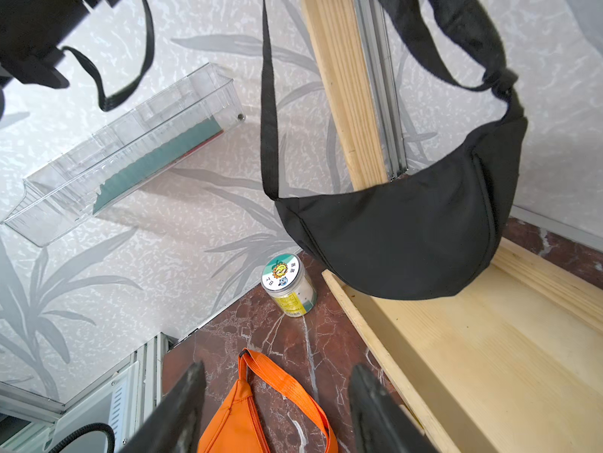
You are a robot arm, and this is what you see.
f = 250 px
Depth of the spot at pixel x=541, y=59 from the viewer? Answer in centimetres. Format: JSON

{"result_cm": 35.5}

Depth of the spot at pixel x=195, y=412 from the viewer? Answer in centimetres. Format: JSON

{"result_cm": 8.0}

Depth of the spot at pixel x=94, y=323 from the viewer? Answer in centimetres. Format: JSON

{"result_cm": 51.8}

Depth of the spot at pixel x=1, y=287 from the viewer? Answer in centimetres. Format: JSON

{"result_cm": 40.9}

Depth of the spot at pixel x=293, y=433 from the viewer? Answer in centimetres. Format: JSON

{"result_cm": 36.6}

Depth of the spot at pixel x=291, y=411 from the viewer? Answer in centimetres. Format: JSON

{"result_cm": 38.5}

